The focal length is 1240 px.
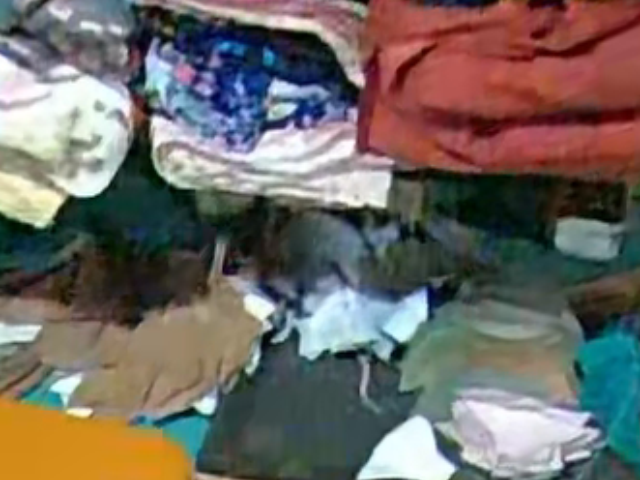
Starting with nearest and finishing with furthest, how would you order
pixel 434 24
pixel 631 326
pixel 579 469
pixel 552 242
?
pixel 434 24 < pixel 579 469 < pixel 631 326 < pixel 552 242

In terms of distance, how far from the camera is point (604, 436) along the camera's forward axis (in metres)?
0.985

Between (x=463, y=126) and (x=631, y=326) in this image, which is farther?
(x=631, y=326)

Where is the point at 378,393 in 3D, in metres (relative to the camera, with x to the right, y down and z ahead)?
(0.046, 0.127, 1.038)

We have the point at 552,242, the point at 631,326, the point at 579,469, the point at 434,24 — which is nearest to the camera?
the point at 434,24

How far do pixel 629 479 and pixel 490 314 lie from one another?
18.2cm

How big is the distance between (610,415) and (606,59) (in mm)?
316

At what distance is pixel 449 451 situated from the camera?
976mm

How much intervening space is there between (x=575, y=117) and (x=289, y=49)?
19.6 centimetres

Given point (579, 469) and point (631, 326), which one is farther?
point (631, 326)

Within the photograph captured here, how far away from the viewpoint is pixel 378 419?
1.023 meters

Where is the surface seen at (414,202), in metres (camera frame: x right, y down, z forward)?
(0.086, -0.035, 1.189)

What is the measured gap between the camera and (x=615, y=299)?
1093mm

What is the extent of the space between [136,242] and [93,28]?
301 millimetres

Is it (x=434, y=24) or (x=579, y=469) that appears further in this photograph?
(x=579, y=469)

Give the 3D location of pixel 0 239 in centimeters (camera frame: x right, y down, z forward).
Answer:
(-31.6, -0.2, 120.5)

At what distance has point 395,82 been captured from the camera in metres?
0.825

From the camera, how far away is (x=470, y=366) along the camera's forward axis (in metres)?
1.037

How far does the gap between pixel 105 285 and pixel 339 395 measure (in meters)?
0.249

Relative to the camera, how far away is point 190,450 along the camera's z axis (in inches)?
39.79

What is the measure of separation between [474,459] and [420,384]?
0.307 feet

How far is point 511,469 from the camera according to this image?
0.959 m

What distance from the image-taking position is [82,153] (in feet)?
2.865
